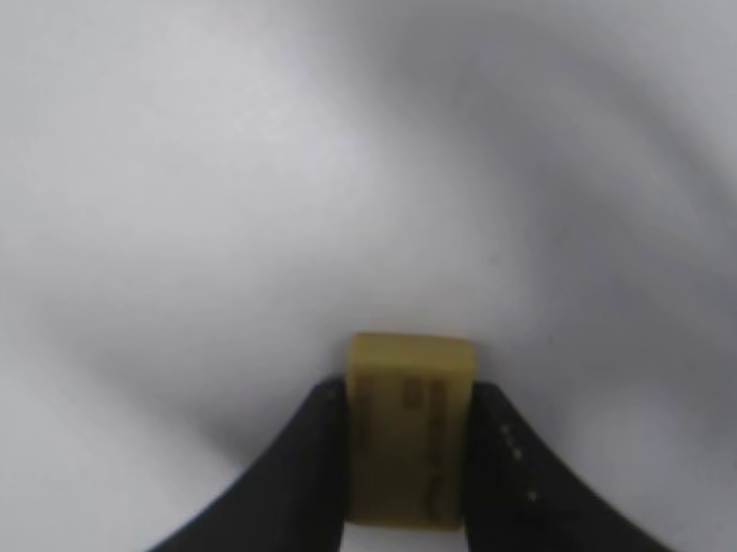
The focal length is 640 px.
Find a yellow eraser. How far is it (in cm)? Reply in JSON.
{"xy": [409, 381], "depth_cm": 10.8}
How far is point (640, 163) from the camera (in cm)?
10.7
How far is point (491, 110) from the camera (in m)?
0.105
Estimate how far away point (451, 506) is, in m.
0.114
